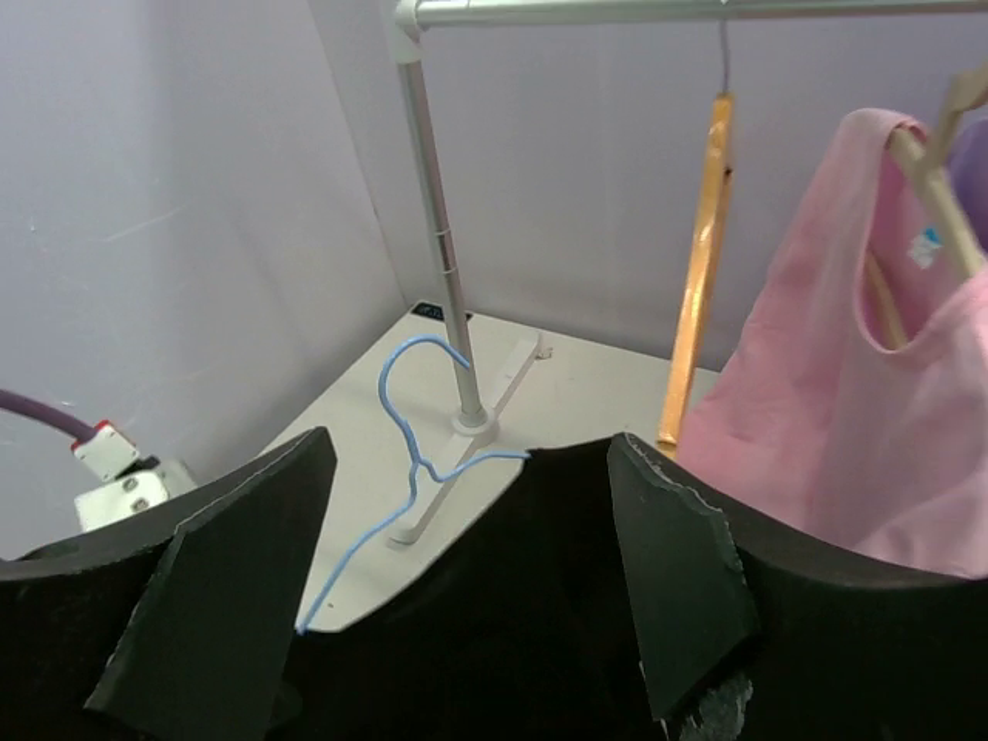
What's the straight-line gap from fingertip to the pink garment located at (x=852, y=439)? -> 33.5 cm from the fingertips.
